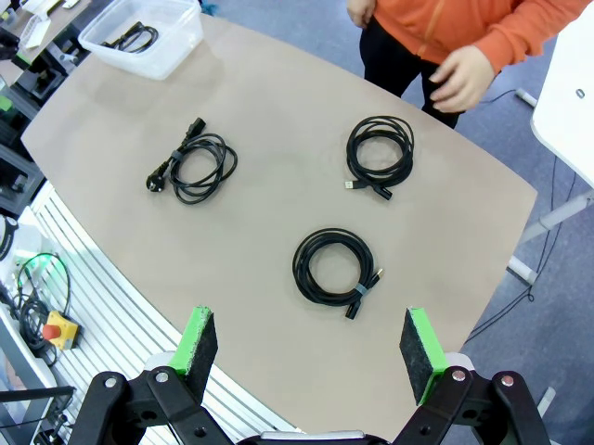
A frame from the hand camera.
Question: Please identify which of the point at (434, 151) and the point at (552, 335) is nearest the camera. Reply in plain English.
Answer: In the comparison between the point at (434, 151) and the point at (552, 335), the closer to the camera is the point at (434, 151).

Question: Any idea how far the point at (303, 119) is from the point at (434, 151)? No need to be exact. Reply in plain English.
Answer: The vector from the point at (303, 119) to the point at (434, 151) has a length of 256mm.

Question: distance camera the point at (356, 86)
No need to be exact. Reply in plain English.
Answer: The camera is separated from the point at (356, 86) by 638mm.

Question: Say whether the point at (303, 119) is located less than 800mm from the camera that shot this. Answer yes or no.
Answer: Yes.

